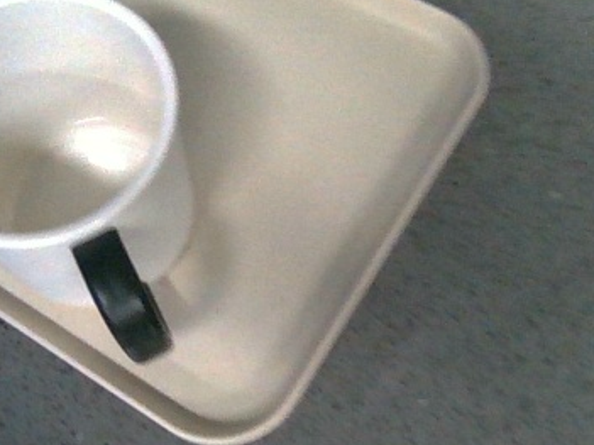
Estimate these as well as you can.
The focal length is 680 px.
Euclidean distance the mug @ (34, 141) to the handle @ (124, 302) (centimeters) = 12.3
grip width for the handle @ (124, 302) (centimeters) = 1.6
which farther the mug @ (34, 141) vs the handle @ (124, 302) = mug
